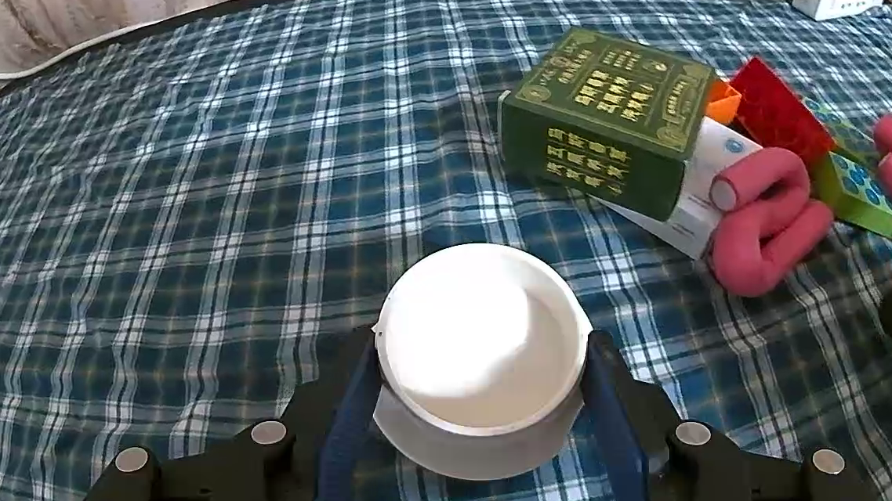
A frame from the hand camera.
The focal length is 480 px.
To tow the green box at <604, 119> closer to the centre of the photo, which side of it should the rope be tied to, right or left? left
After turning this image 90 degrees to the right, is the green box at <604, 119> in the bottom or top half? bottom
